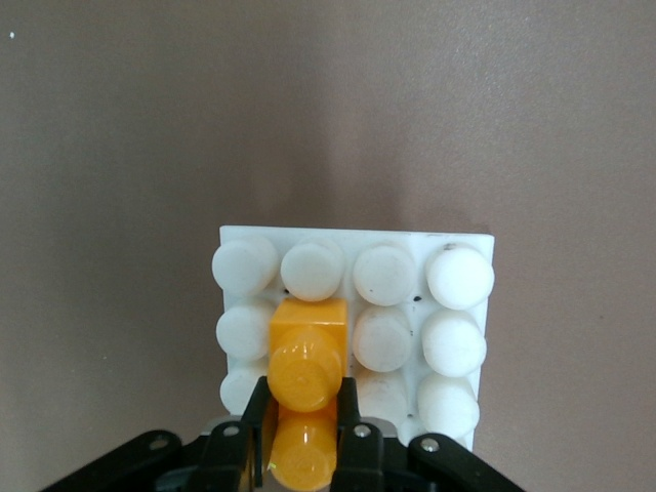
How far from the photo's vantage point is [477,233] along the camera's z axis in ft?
0.592

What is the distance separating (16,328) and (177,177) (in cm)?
13.7

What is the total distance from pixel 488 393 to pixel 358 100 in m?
0.154

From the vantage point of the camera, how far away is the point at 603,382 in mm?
187

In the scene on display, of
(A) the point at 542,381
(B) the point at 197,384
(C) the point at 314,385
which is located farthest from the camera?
(B) the point at 197,384

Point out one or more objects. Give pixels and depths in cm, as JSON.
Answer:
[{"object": "yellow block", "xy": [305, 385], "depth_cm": 13.9}]

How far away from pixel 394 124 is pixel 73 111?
0.514ft

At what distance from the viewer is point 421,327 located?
0.607ft

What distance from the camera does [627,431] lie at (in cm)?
19.1

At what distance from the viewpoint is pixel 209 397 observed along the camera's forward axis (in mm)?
219

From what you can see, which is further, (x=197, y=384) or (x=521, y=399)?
(x=197, y=384)

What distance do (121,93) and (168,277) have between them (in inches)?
3.63

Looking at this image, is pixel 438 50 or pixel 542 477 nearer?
pixel 438 50

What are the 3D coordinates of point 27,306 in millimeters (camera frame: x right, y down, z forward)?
(-172, 32, 223)

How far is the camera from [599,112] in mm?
163

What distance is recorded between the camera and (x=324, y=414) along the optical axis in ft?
0.484

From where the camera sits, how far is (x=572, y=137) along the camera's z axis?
166mm

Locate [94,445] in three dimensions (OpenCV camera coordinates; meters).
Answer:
(-0.143, 0.118, 0.237)
